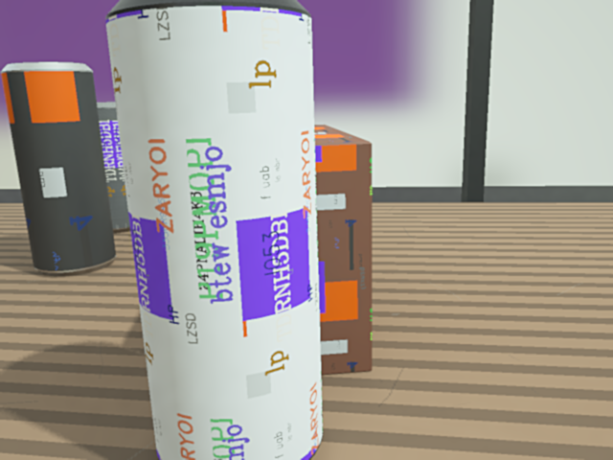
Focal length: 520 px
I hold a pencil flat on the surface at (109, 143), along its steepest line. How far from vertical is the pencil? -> 0°
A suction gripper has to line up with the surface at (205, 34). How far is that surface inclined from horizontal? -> 90°
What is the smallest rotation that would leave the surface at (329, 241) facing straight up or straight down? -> 90°
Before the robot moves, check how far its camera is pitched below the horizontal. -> 14°
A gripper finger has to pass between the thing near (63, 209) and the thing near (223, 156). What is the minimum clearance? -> 19.0cm
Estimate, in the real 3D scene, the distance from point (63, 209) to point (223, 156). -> 24.7cm
